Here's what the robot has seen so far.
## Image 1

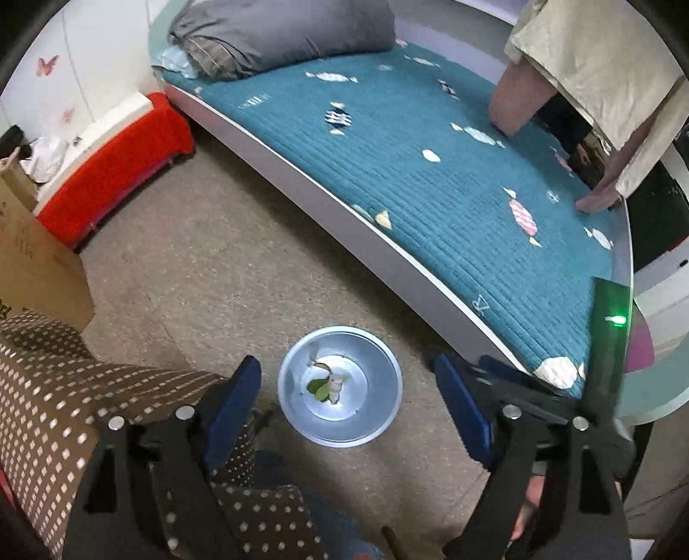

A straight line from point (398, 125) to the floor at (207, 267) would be 75.3 centimeters long.
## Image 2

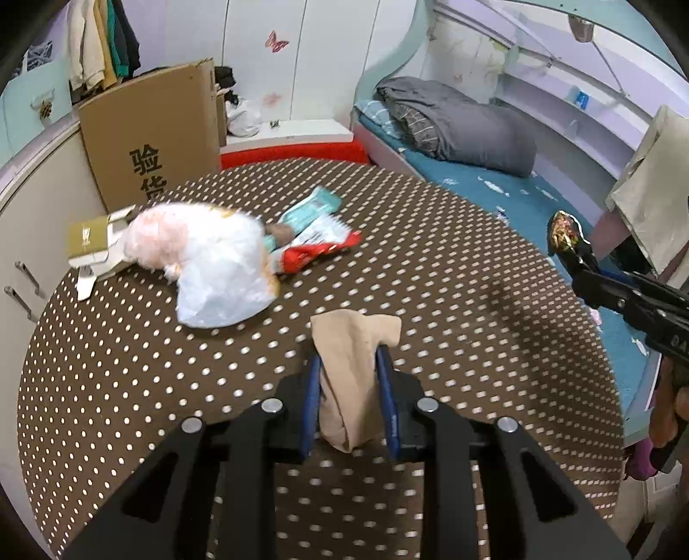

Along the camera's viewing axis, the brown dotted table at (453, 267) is 21.4 centimeters out.
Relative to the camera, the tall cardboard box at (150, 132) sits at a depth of 55.1 centimeters.
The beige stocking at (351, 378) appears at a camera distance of 10.7 centimeters.
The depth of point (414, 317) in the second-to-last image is 83.9 centimeters.
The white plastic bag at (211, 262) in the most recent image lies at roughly 12.9 centimeters from the camera.
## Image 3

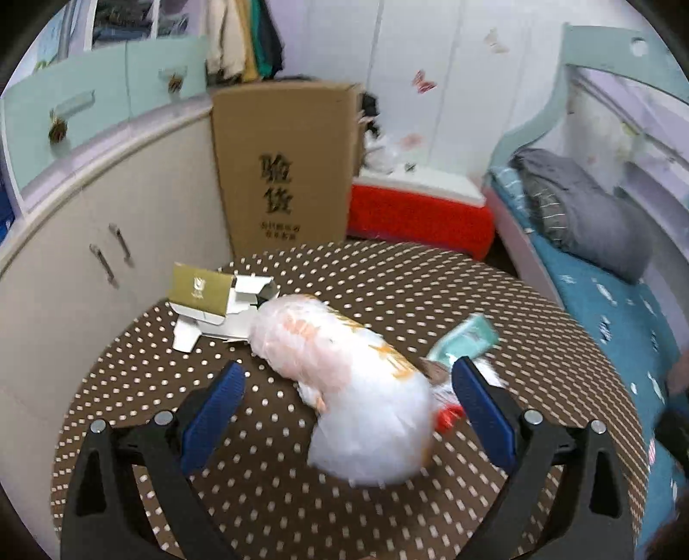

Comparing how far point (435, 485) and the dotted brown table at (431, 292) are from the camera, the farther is the dotted brown table at (431, 292).
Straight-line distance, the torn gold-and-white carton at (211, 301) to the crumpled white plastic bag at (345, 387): 10.8 centimeters.
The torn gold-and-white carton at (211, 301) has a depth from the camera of 16.4 centimeters.
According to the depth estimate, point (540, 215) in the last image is 90.7 centimeters from the camera.
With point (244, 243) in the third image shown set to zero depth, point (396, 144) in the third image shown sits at 30.5 centimeters.
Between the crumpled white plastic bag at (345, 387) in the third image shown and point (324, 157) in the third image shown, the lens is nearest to the crumpled white plastic bag at (345, 387) in the third image shown.
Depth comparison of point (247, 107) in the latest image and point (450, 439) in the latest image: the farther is point (247, 107) in the latest image.
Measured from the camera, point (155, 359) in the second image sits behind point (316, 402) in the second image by 4.0 centimeters.
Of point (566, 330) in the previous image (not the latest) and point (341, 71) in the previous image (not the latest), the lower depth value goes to point (566, 330) in the previous image (not the latest).
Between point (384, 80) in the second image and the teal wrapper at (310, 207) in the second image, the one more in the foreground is the teal wrapper at (310, 207) in the second image.
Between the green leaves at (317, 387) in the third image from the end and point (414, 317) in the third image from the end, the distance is 38.1 centimeters.
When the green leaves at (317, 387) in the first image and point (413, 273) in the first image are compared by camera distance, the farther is the green leaves at (317, 387) in the first image.
